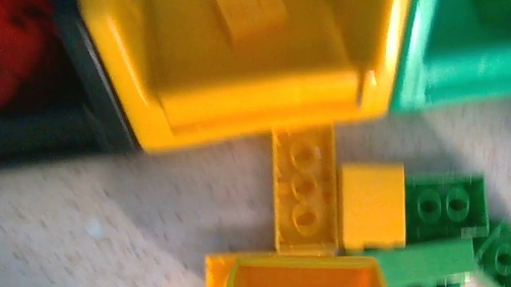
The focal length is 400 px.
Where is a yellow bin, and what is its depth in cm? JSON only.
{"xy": [225, 40], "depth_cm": 21.6}
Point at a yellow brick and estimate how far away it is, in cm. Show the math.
Position in the image: (372, 189)
Edges: (371, 164), (371, 246)
Span in pixels = 246 - 164 = 82 px
Real span: about 4.0 cm
Depth = focal length * real span / span in pixels = 400 * 4.0 / 82 = 19.5 cm
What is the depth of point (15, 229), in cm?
20.1
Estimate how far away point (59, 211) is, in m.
0.205
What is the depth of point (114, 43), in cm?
14.3
